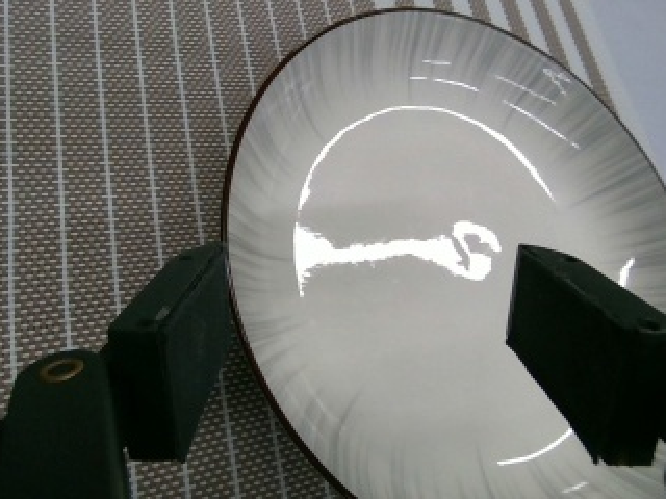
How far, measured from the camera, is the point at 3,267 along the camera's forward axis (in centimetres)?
12.0

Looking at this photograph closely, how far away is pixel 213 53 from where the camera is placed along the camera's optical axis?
0.540 ft

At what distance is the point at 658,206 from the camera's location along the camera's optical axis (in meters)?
0.18

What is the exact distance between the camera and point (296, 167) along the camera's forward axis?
0.15 meters

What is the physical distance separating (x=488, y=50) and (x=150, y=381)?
0.572 feet

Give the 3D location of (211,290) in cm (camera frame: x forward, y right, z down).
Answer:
(8.4, -2.3, 0.8)

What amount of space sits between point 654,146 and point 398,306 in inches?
7.68

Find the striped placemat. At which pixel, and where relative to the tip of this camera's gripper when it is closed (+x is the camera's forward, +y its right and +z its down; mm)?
(78,156), offset (23, -86, -36)

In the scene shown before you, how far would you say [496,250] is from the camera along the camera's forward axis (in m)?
0.18

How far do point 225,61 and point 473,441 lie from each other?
6.19 inches

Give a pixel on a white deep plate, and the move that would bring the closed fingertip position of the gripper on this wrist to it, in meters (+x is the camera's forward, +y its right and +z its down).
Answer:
(431,134), offset (0.071, 0.031, -0.055)

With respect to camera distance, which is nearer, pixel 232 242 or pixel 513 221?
pixel 232 242

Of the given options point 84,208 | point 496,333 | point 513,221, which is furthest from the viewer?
point 513,221

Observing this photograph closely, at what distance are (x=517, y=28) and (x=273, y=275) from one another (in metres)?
0.20

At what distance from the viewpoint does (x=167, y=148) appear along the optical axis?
147 millimetres

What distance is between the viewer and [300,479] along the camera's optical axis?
130 mm

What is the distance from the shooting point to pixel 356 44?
0.510 ft

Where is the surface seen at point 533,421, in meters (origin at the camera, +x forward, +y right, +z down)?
(0.155, 0.069, 0.059)

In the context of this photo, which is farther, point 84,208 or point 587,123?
point 587,123
